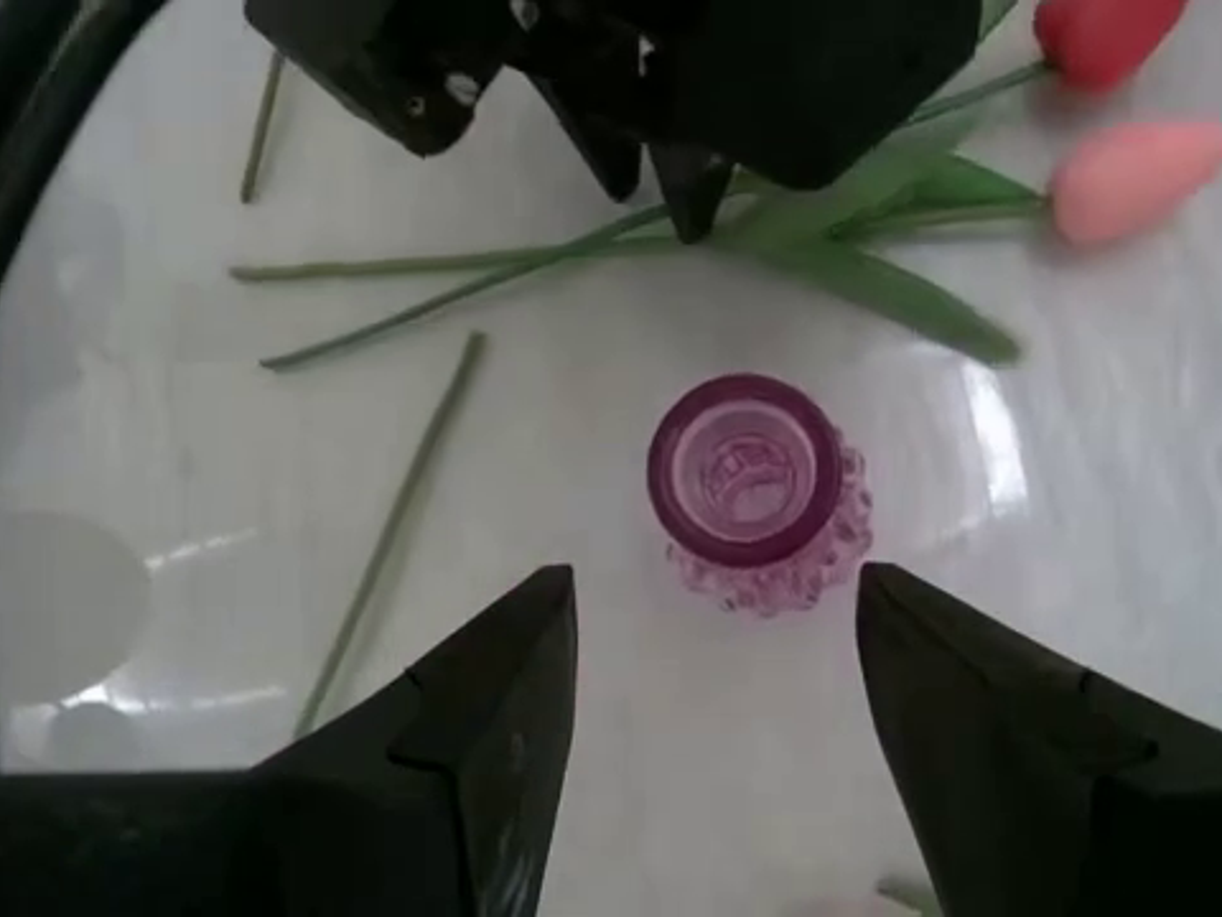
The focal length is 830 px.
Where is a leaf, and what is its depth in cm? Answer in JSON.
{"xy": [836, 266], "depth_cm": 26.8}
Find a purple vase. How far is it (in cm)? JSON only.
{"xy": [757, 475], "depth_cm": 16.2}
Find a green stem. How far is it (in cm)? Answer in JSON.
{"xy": [1032, 72], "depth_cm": 26.7}
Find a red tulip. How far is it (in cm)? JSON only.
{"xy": [1101, 36], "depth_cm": 24.0}
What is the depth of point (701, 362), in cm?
28.2
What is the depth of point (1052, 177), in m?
0.251
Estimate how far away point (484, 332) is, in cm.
30.1
